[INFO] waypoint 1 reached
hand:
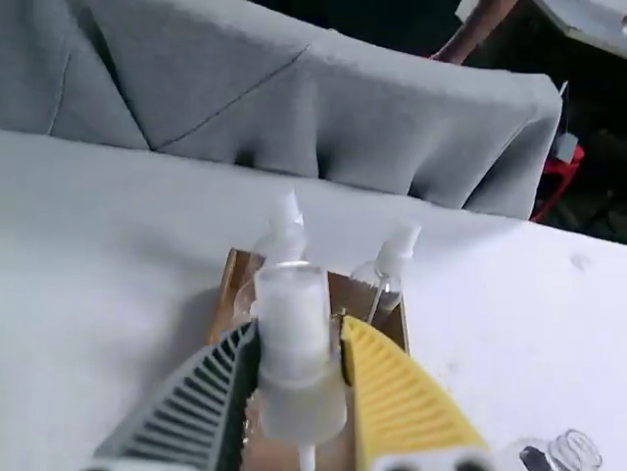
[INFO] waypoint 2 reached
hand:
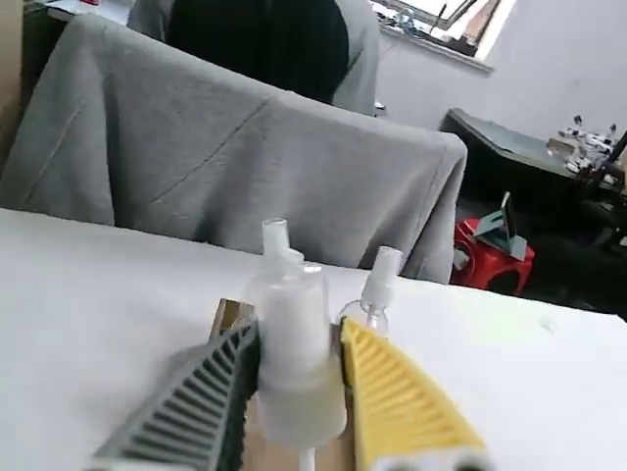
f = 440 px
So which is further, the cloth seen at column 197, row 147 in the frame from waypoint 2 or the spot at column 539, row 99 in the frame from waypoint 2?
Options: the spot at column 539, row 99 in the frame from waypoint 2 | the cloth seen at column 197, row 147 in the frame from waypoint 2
the spot at column 539, row 99 in the frame from waypoint 2
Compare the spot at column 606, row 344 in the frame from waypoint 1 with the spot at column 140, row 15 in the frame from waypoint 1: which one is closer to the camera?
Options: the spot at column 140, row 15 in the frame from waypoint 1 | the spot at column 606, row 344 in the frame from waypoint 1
the spot at column 140, row 15 in the frame from waypoint 1
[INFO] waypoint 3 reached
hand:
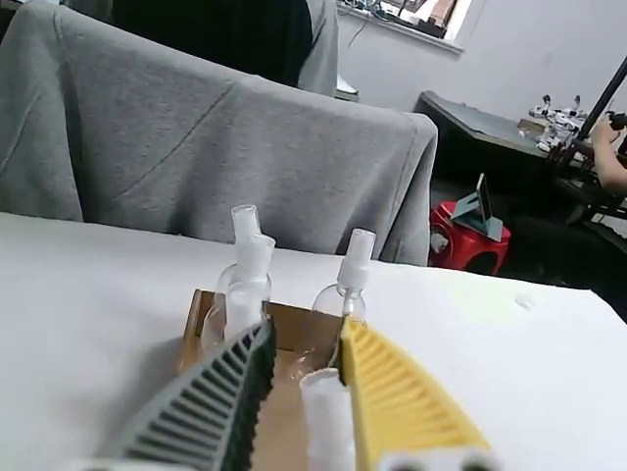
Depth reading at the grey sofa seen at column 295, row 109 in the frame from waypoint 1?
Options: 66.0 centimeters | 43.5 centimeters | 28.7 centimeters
43.5 centimeters
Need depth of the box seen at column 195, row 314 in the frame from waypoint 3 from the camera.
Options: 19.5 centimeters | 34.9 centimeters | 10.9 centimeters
34.9 centimeters
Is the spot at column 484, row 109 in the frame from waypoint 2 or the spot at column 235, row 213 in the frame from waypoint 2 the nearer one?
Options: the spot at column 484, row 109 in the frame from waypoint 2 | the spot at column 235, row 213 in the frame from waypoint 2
the spot at column 235, row 213 in the frame from waypoint 2
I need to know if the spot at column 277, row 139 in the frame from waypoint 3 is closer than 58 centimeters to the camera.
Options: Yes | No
Yes
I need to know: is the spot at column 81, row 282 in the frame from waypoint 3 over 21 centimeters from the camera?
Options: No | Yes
Yes
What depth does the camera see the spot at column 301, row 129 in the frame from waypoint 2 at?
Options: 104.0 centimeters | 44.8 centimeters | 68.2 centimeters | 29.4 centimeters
44.8 centimeters
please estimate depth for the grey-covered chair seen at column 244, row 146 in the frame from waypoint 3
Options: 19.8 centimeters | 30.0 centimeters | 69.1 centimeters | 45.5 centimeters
45.5 centimeters
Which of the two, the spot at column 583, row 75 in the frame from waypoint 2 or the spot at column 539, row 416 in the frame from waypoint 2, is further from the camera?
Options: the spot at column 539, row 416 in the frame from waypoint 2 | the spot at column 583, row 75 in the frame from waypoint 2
the spot at column 583, row 75 in the frame from waypoint 2
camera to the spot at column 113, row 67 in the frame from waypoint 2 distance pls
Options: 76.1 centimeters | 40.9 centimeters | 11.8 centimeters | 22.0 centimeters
40.9 centimeters
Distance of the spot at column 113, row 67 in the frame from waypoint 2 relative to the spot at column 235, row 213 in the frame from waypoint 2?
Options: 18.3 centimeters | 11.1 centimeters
18.3 centimeters
